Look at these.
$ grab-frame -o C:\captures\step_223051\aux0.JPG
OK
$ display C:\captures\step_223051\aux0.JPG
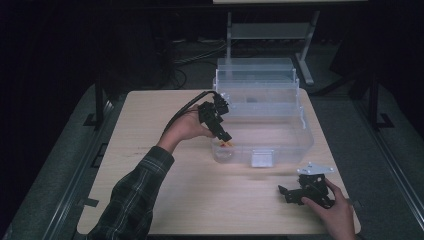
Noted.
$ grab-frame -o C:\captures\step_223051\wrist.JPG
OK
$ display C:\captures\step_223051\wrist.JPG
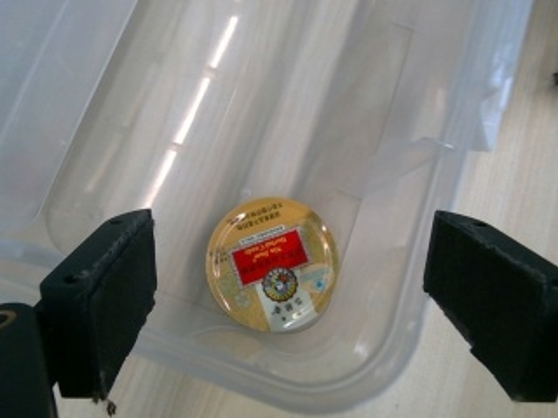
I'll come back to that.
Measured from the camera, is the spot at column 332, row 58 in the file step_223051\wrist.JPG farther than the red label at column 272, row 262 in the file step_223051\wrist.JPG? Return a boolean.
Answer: true
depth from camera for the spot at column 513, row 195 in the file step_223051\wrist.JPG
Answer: 9.6 inches
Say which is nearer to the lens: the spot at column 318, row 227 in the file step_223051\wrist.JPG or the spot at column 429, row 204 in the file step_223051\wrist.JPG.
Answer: the spot at column 318, row 227 in the file step_223051\wrist.JPG
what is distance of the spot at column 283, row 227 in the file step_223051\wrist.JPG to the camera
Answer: 7.9 inches
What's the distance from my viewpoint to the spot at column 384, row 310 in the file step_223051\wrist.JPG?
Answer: 8.9 inches
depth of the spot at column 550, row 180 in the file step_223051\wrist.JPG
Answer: 9.8 inches
